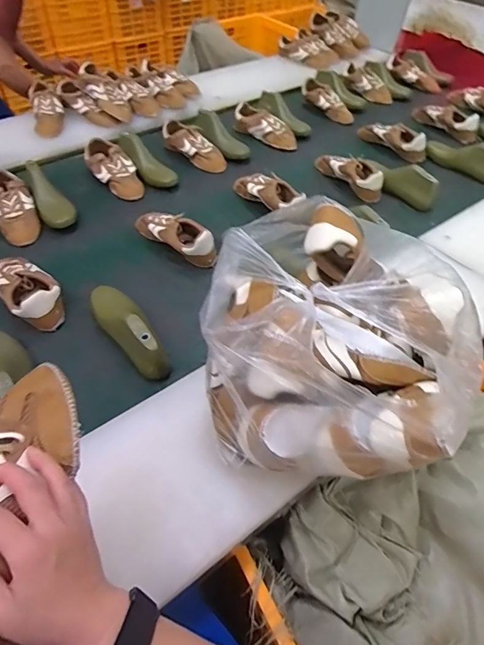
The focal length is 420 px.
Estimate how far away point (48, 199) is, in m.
0.956
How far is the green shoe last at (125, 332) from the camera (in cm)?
75.4
